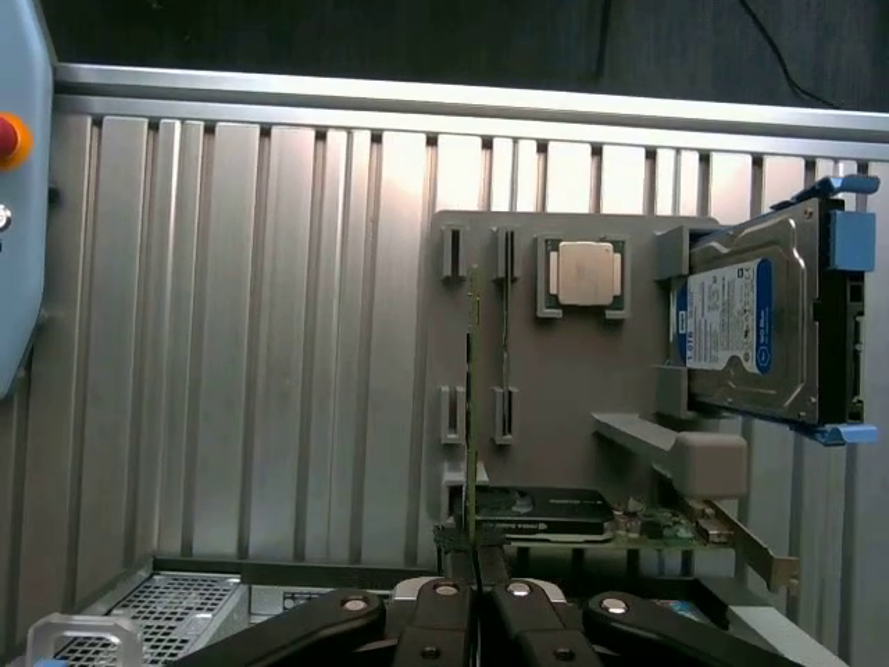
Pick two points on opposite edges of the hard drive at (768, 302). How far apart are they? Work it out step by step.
Actual size ≈ 10.3 cm
Edges: (768, 214), (768, 418)
Apparent size = 418 − 214 = 204 px
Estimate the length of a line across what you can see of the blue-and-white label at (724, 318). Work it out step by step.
Actual size ≈ 5.7 cm
Edges: (724, 267), (724, 367)
Apparent size = 367 − 267 = 100 px
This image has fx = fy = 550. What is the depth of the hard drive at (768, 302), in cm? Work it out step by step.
Depth = focal length × actual size ÷ apparent size = 550 × 10.3 ÷ 204 = 27.8 cm
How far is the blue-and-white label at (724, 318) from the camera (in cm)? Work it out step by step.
Depth = focal length × actual size ÷ apparent size = 550 × 5.7 ÷ 100 = 31.4 cm
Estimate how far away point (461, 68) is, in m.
1.257
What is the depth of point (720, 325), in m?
0.314
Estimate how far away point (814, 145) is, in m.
0.400
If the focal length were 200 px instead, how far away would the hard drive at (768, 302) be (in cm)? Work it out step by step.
Depth = focal length × actual size ÷ apparent size = 200 × 10.3 ÷ 204 = 10.1 cm
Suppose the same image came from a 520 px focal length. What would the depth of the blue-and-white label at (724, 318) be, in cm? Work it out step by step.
Depth = focal length × actual size ÷ apparent size = 520 × 5.7 ÷ 100 = 29.6 cm
